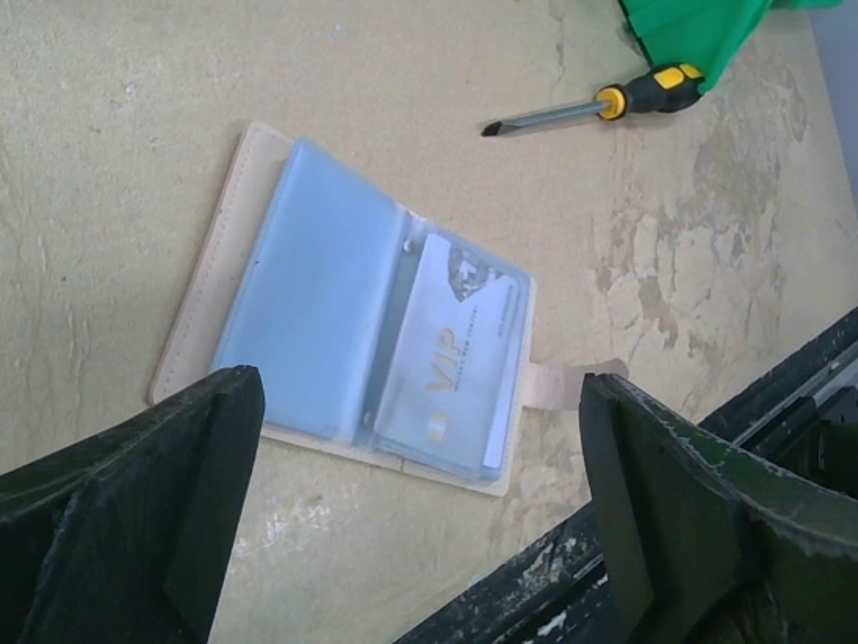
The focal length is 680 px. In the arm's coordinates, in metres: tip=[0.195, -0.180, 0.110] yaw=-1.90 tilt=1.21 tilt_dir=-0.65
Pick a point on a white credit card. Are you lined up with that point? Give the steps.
White credit card: pixel (451, 376)
Going straight down, the gripper lands at: (229, 404)
Gap right in the image ≈ 0.088 m
Gap up in the image ≈ 0.014 m
Image right, in the arm's axes = (cos(yaw), sin(yaw)) = (cos(-1.90), sin(-1.90)) = (-0.323, -0.946)
Image up, in the arm's axes = (-sin(yaw), cos(yaw)) = (0.946, -0.323)
Move = gap right · image right + gap up · image up = 0.088 · (-0.323, -0.946) + 0.014 · (0.946, -0.323) = (-0.015, -0.088) m
Goal = tip + move = (0.195, -0.180) + (-0.015, -0.088) = (0.180, -0.268) m
Distance to move = √((-0.015)² + (-0.088)²) = 0.089 m
Lined up (within 0.02 m)? 0.089 ≥ 0.02, so no
